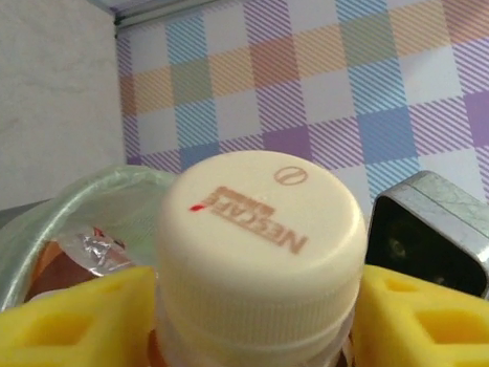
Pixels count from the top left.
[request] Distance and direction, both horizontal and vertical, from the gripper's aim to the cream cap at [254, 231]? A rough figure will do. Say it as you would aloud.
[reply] Right: zero millimetres and up: thirty-one millimetres
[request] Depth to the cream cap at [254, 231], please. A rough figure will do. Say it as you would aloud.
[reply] Sixty-four millimetres
